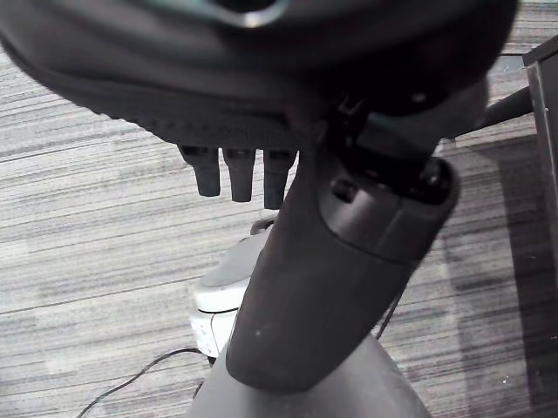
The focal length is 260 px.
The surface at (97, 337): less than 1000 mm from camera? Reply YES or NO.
YES
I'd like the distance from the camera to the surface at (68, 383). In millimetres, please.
613 mm
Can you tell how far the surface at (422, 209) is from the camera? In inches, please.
2.0 in
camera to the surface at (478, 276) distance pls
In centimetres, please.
60.5 cm
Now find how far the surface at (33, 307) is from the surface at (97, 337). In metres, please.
0.164 m
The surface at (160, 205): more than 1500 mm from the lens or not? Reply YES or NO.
NO
